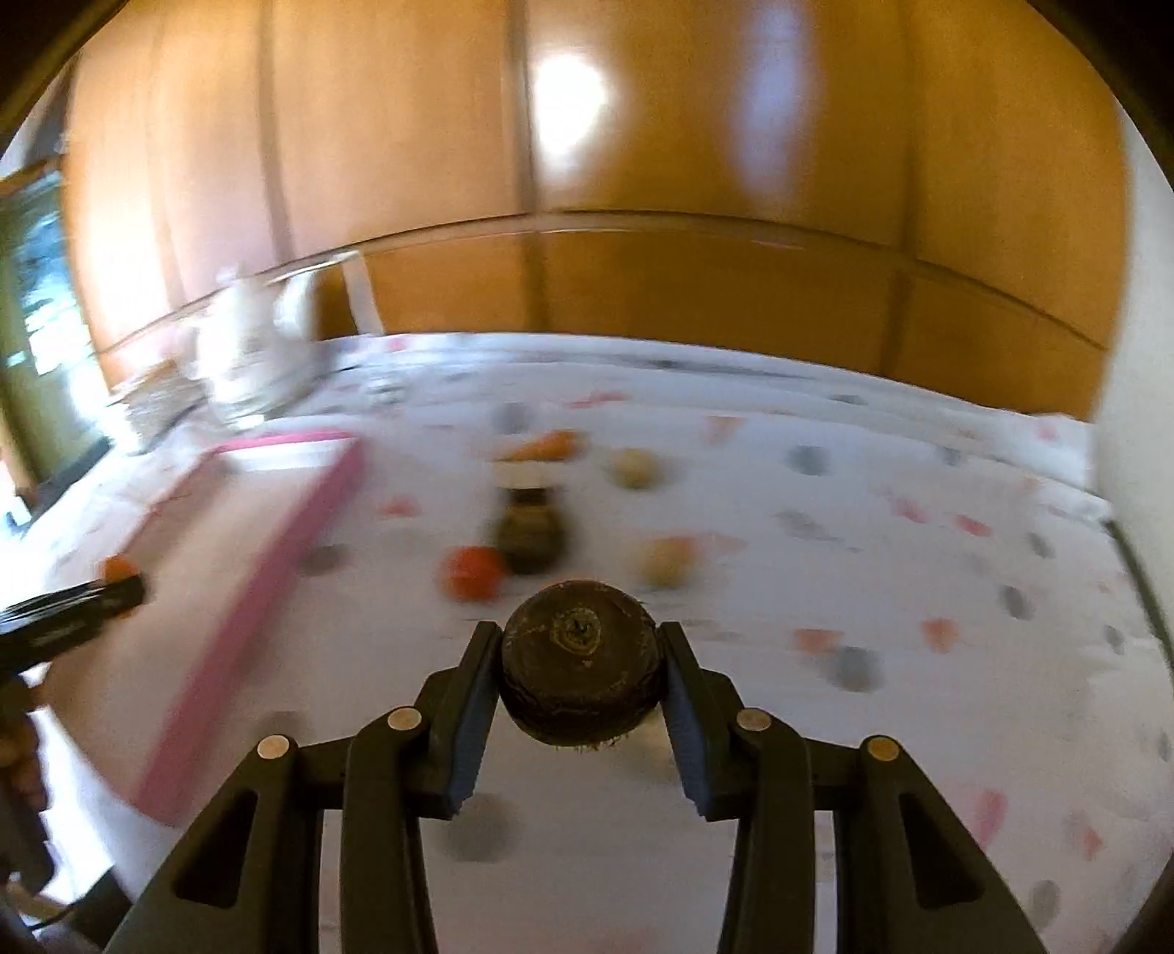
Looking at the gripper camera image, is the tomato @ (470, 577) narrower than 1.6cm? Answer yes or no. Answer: No
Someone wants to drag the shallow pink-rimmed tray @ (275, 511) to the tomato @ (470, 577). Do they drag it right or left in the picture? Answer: Right
